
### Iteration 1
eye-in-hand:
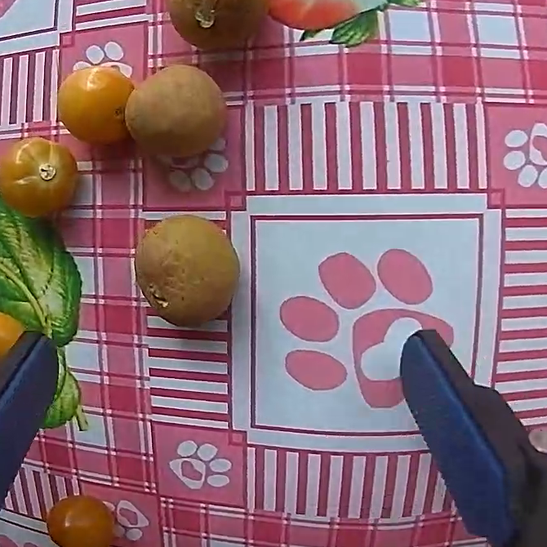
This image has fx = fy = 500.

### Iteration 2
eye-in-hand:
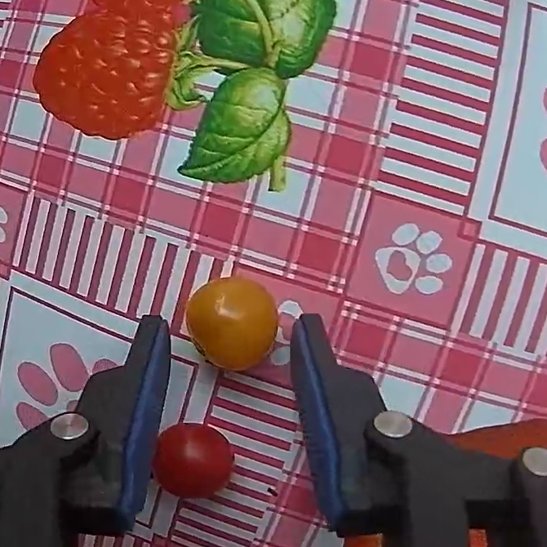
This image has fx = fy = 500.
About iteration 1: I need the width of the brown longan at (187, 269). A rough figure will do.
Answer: about 1 in
